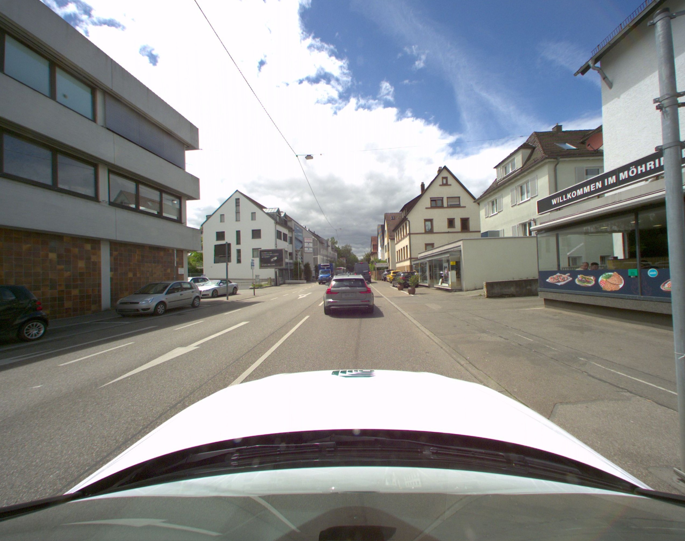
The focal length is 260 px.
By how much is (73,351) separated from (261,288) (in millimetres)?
26272

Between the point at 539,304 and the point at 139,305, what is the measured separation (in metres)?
15.6

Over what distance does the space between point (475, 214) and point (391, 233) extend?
59.0ft

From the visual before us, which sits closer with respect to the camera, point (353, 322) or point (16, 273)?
point (353, 322)

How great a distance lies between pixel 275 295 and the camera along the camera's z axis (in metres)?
20.8

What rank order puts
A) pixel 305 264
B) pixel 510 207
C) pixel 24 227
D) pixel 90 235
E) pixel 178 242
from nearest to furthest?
pixel 24 227 → pixel 90 235 → pixel 178 242 → pixel 510 207 → pixel 305 264

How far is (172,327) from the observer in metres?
8.44

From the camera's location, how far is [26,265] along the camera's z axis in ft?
33.4

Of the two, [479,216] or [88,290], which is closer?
[88,290]

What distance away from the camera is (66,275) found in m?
11.4

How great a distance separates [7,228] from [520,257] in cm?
2309

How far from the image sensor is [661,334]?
5023mm

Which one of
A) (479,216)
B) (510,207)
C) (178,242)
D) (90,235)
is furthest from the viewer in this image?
(479,216)

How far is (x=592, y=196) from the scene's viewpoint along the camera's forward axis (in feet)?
22.9

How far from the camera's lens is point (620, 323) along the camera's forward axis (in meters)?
6.03

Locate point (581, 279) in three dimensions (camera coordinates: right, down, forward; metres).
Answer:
(6.80, 0.24, 7.25)

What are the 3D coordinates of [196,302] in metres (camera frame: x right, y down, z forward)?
(-7.69, 1.67, 14.00)

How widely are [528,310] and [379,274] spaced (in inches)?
1283

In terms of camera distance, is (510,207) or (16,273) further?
(510,207)

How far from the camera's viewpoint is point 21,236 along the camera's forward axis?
10.1 metres

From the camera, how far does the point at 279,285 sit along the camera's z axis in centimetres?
3829

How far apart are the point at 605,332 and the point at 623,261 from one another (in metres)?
4.93

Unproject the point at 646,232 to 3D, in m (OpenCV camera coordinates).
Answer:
(10.70, -1.33, 8.88)
